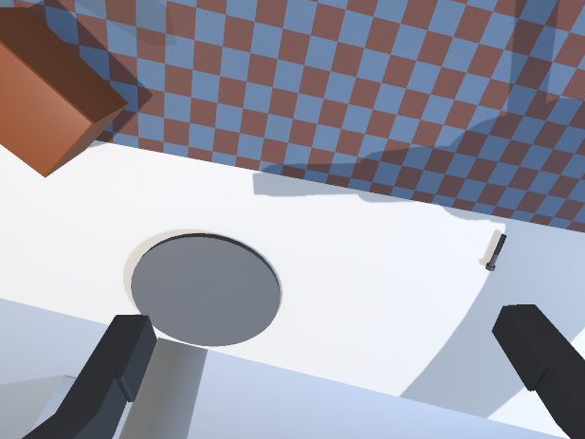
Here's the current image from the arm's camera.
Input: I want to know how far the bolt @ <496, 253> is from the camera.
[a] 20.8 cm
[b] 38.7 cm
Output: [a] 20.8 cm
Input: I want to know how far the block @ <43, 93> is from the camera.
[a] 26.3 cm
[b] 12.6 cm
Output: [b] 12.6 cm
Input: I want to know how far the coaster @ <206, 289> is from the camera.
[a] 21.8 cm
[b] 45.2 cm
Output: [a] 21.8 cm
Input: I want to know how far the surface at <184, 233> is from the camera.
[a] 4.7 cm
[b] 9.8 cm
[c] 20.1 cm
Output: [c] 20.1 cm
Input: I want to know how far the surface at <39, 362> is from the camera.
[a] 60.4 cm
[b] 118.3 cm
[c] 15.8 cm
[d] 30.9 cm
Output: [b] 118.3 cm
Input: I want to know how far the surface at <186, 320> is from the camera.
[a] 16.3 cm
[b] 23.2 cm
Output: [b] 23.2 cm
